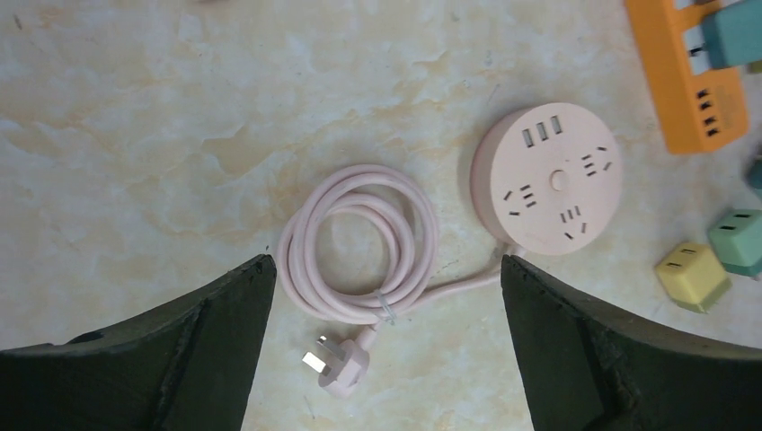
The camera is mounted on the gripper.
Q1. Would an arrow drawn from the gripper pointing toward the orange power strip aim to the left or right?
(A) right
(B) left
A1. A

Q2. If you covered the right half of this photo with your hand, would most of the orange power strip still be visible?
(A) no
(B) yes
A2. A

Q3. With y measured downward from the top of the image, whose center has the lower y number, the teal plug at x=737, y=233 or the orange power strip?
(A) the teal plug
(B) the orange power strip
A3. B

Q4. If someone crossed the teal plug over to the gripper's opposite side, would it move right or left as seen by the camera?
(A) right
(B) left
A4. B

